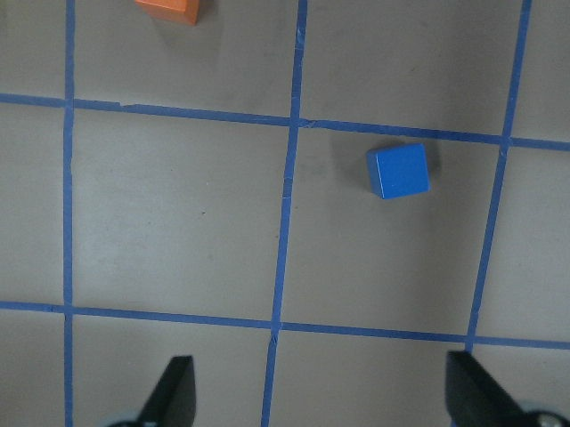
Query: How far back from the lens is the surface at <125, 124>, in cm? Number only.
Result: 45.3
Query: From where this photo was taken, how far away is the surface at <424, 142>, in cm? Number only.
Result: 46.1
Query: What depth does the camera see the surface at <500, 372> at, in cm? Number only.
Result: 51.0
Query: depth from camera for the surface at <166, 226>
Measure in cm. Number only.
Result: 47.3
Query: what's the real distance the surface at <125, 124> to the surface at <424, 142>
Measure in cm. Number only.
Result: 33.1
Query: What's the length of the vector from the surface at <166, 226> to the surface at <500, 372>, in cm? Number only.
Result: 44.2
Query: Could you estimate how far the surface at <318, 224> is from the camera, in cm? Number only.
Result: 47.5
Query: If I'm looking through this camera, how far away is the surface at <215, 54>, in cm? Number only.
Result: 44.3
